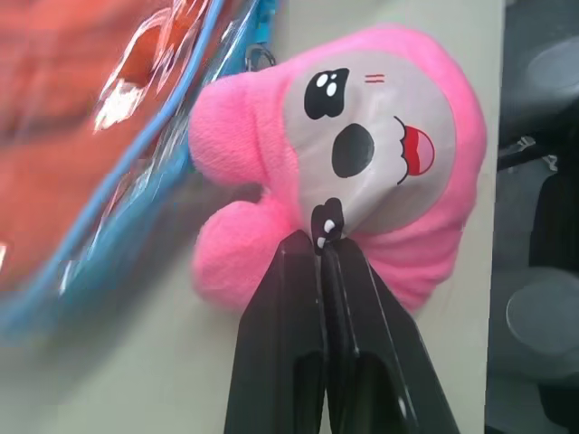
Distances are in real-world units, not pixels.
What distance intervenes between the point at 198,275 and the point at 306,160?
4.4cm

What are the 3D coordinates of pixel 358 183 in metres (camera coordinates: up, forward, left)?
(0.008, 0.085, -0.016)

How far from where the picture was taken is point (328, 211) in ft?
0.28

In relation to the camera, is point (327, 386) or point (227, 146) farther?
point (227, 146)

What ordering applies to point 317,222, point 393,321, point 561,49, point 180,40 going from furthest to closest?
point 561,49, point 180,40, point 317,222, point 393,321

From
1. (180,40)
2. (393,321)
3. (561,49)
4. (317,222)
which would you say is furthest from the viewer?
(561,49)

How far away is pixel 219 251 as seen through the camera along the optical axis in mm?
99

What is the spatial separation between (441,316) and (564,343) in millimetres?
218

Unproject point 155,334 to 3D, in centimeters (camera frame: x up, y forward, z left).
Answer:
(-3.9, 12.0, 4.5)

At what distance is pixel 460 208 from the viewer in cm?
10.0

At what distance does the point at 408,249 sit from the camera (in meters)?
0.10

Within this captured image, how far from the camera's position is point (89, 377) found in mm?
117

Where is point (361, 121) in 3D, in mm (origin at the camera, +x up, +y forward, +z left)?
(24, 89, -18)

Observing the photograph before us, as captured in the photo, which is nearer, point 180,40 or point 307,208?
point 307,208

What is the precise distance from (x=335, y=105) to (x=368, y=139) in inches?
0.54

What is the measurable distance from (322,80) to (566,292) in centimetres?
30.3

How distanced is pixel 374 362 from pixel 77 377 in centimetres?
10.7

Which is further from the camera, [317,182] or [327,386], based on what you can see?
[317,182]

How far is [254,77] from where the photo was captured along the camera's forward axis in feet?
0.36

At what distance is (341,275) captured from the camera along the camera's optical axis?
2.74 inches

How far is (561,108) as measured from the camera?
0.35 m

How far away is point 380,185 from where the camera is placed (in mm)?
84

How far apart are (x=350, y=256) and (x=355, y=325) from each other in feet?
0.06
